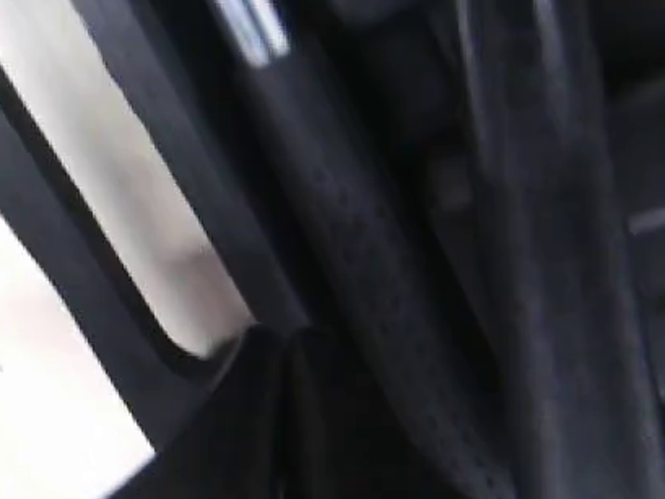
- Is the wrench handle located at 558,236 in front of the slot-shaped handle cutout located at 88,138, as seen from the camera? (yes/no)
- Yes.
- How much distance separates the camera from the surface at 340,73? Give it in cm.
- 14.4 centimetres.
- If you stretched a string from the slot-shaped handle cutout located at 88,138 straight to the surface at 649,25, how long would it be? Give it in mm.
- 110 millimetres.
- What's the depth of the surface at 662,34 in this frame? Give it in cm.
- 13.4 centimetres.
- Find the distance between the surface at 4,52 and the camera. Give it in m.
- 0.161 metres.
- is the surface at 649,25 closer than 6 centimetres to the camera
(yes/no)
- No.
